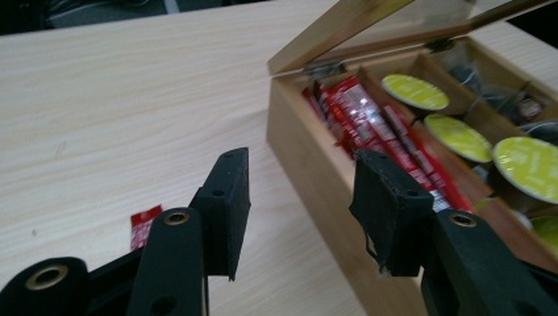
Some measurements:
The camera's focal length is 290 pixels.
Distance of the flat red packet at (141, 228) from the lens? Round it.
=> about 0.22 meters
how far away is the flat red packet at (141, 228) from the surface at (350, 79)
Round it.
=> about 0.20 meters
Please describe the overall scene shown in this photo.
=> A black two-fingered gripper is positioned above a pale wooden surface, next to a wooden box with several compartments. The box holds slender red packets, round items with yellow-green tops and some less distinct items at the far right. A small red object lies on the surface near the left finger of the gripper.
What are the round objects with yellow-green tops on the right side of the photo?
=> Capsules or pods with foil lids
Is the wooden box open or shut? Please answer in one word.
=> Open
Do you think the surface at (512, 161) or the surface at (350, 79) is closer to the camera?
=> the surface at (512, 161)
